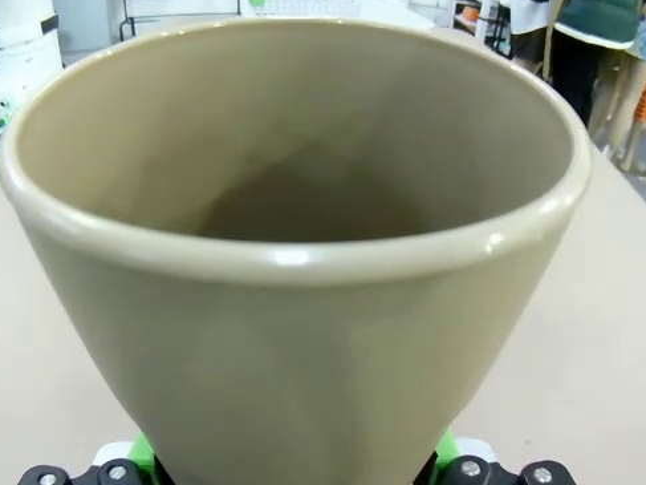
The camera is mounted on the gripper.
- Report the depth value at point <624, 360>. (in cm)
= 23.9
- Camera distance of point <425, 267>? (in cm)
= 4.9
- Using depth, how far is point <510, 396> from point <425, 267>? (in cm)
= 20.4
